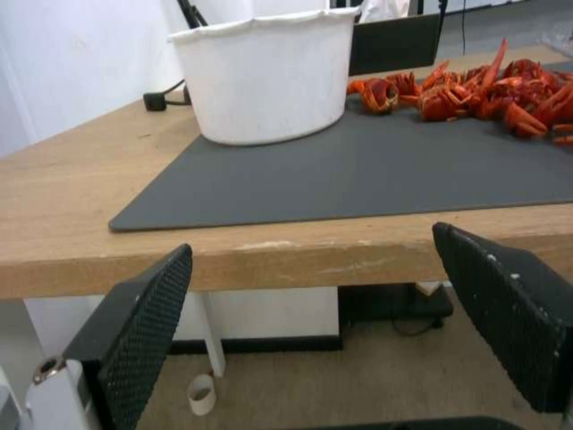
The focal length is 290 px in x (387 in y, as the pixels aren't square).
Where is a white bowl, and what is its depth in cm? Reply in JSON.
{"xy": [268, 78], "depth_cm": 27.6}
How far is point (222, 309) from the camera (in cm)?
105.1
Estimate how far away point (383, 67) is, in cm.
63.5
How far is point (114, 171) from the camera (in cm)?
32.1
